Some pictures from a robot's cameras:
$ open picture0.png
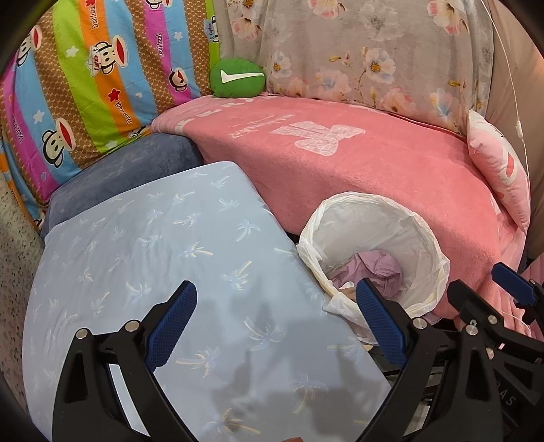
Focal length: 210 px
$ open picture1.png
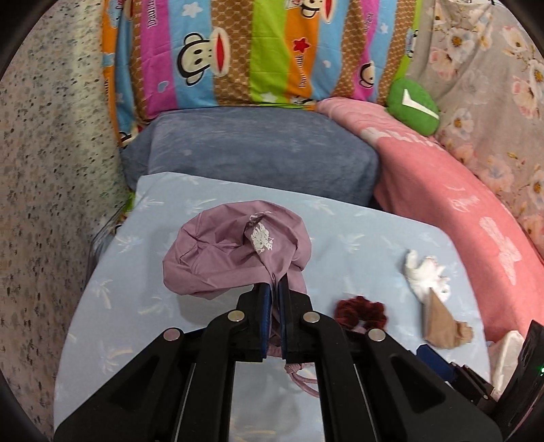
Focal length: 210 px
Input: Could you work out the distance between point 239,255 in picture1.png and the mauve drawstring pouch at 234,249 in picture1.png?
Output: 0.007 meters
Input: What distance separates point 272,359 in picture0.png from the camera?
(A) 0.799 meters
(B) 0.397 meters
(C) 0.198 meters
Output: (C) 0.198 meters
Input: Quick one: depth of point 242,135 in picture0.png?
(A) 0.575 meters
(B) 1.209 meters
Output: (A) 0.575 meters
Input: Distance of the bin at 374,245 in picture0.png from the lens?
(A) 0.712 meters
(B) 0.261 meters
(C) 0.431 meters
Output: (C) 0.431 meters
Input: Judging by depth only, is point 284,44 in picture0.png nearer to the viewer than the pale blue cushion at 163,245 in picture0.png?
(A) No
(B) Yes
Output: (A) No
